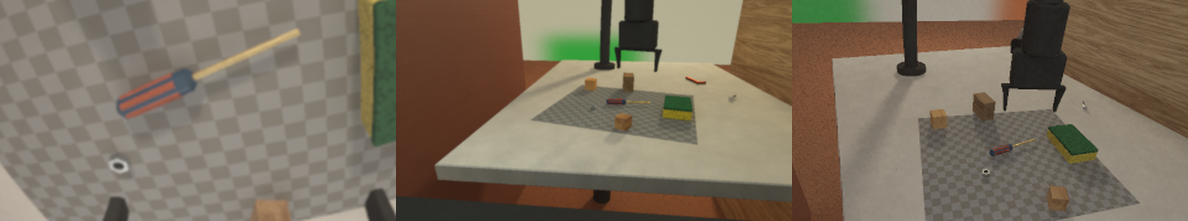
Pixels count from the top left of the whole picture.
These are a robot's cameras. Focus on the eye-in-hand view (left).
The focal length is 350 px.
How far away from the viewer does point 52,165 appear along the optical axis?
250 mm

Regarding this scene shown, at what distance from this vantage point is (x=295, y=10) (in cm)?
17.0

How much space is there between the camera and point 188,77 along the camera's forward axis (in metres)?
0.184

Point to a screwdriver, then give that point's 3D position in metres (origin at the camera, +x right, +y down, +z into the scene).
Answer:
(182, 81), at (-0.008, -0.015, 0.183)

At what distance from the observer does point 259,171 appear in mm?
246

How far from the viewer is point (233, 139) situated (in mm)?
226

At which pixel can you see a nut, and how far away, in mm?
(119, 165), 242 mm

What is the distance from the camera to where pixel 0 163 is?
0.254 m

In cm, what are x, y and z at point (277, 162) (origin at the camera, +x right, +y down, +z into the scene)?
(5.5, 3.7, 23.9)

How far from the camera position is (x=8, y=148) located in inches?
9.51

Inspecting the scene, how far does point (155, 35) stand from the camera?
18.1 centimetres
